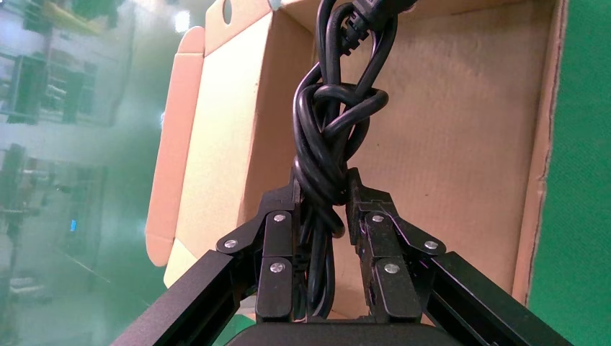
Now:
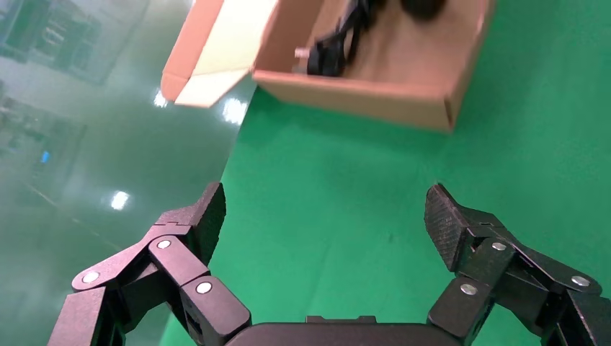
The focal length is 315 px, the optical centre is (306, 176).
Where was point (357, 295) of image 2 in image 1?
out of view
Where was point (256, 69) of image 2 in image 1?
hidden
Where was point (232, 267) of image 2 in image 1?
out of view
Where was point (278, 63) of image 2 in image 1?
hidden
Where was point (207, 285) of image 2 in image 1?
on the gripper
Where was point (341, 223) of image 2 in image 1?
out of view
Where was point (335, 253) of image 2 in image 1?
out of view
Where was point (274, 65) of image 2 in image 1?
hidden
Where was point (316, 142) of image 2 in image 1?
out of view
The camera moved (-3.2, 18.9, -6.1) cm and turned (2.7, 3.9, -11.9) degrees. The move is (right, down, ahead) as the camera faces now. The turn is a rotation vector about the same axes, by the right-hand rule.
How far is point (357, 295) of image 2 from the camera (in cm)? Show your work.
In image 1: out of view, so can't triangulate
Depth by eye ~ 24.7 cm
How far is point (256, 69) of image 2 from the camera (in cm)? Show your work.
In image 1: hidden, so can't triangulate
Depth by eye ~ 30.0 cm
